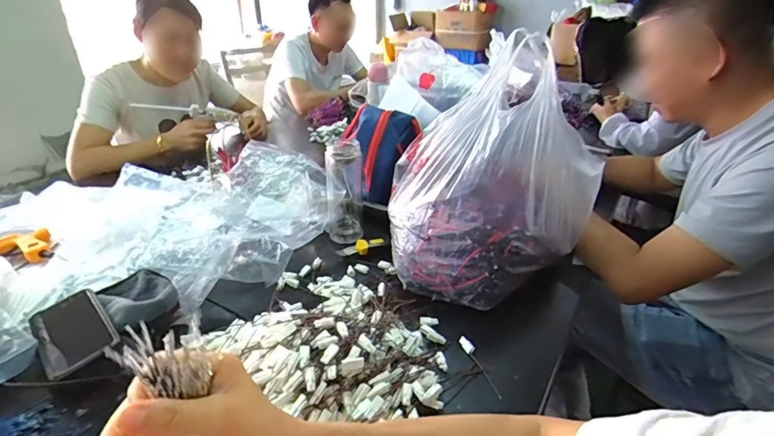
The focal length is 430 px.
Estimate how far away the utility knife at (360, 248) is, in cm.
75.7
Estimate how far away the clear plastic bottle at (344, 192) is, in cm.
80.1
